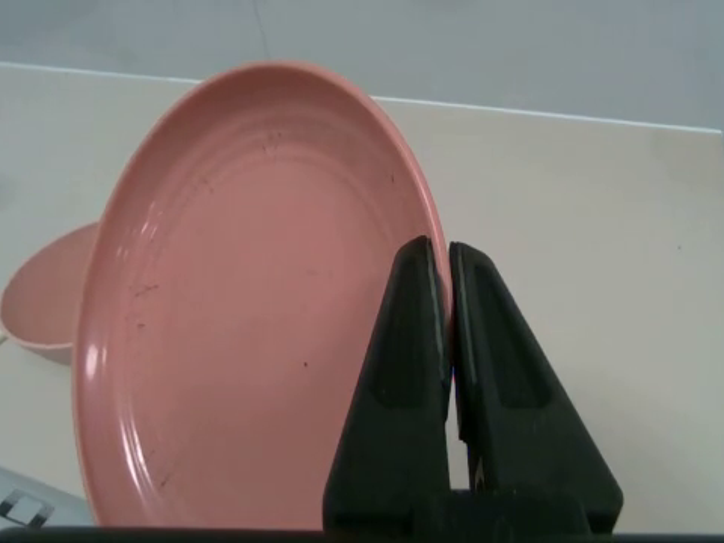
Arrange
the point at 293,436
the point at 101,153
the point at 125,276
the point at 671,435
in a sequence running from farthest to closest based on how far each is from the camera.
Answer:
1. the point at 101,153
2. the point at 671,435
3. the point at 125,276
4. the point at 293,436

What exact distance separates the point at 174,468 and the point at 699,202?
54.0cm

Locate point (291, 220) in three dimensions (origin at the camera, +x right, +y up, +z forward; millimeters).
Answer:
(-24, 17, 172)

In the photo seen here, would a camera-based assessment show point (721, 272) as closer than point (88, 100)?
Yes

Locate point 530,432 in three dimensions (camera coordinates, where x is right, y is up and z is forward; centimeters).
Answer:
(2.6, -2.5, 7.6)

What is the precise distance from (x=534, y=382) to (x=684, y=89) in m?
0.633

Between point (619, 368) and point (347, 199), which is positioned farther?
point (619, 368)

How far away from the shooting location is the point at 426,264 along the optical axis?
0.113m

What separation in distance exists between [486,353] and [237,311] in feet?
0.374

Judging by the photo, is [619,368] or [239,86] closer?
[239,86]

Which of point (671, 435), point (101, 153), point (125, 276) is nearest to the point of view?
point (125, 276)

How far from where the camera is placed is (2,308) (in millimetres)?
407

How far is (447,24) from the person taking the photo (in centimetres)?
60.6

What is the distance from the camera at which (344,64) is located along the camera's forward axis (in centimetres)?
69.5

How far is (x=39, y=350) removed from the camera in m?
0.387

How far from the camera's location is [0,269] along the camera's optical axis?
0.570 metres

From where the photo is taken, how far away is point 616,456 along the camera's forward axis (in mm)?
352

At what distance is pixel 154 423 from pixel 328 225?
0.338ft

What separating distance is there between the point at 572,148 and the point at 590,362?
0.296m

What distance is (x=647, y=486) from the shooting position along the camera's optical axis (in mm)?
333

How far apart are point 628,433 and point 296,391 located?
0.314 metres

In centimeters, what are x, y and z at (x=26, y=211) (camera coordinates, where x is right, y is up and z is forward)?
(-41.7, 7.5, 65.3)

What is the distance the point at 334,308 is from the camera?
158 millimetres
